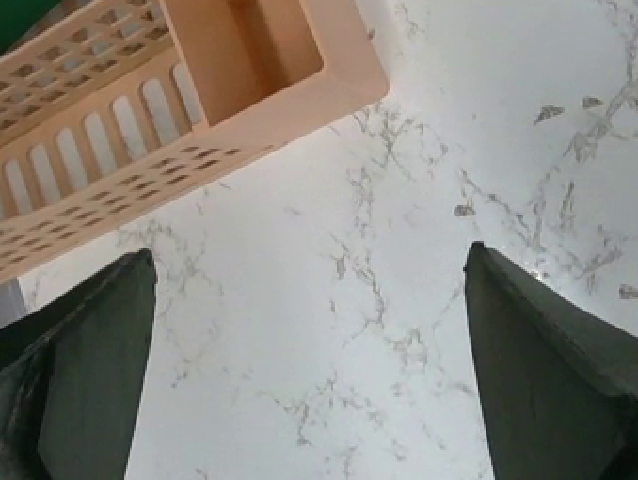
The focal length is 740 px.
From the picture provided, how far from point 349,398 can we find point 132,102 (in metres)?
0.213

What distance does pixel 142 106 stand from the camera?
1.428 ft

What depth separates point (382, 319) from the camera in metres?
0.393

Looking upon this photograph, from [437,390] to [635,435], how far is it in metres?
0.318

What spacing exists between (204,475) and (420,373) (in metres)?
0.148

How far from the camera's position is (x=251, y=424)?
1.403ft

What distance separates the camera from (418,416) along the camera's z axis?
1.278 ft

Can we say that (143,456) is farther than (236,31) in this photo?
Yes

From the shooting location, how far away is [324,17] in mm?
322

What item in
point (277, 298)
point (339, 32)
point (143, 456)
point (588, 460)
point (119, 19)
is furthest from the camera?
point (143, 456)

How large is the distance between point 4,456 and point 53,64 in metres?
0.350

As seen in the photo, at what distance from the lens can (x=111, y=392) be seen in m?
0.120

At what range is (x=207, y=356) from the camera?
435 millimetres

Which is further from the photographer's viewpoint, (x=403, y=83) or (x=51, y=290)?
(x=51, y=290)

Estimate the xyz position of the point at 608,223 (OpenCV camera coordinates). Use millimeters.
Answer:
(136, -8, 347)

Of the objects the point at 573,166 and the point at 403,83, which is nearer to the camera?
the point at 573,166

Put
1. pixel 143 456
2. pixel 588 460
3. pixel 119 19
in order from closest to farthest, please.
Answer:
pixel 588 460 < pixel 119 19 < pixel 143 456

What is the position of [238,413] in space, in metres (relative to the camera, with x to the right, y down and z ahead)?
(-0.046, 0.098, 0.430)

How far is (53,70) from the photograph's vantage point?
0.399 m

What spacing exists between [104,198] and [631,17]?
0.272m

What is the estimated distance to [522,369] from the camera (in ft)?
0.366

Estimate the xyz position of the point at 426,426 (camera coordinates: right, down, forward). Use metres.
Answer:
(0.055, 0.095, 0.388)

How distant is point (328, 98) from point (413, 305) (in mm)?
117
